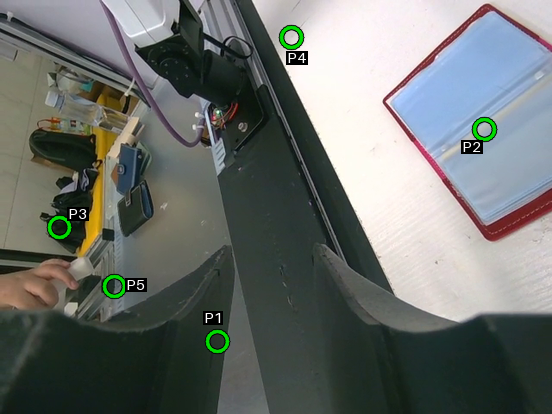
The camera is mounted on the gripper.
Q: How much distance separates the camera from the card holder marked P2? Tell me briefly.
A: Looks like 9.4 inches.
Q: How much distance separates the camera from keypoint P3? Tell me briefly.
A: Depth: 93.0 inches.
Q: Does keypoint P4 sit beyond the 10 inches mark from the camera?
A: yes
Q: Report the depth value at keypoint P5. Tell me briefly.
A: 27.0 inches from the camera.
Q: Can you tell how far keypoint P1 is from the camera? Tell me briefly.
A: Roughly 4.4 inches from the viewpoint.
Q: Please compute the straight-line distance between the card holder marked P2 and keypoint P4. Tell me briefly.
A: About 11.5 inches apart.
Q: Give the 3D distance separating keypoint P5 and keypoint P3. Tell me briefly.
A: Just about 81.4 inches.
